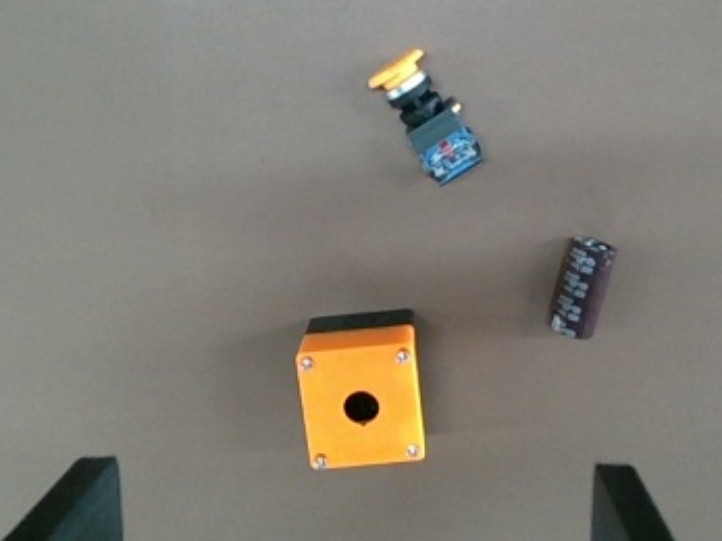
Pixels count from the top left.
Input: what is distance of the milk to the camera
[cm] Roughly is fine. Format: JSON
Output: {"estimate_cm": null}
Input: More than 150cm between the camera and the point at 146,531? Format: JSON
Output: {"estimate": false}
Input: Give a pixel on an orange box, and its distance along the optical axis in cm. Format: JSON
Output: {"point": [363, 390], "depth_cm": 50}
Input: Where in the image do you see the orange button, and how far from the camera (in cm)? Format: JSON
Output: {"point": [425, 113], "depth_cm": 48}
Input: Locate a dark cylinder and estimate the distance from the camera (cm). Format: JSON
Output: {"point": [585, 288], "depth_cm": 51}
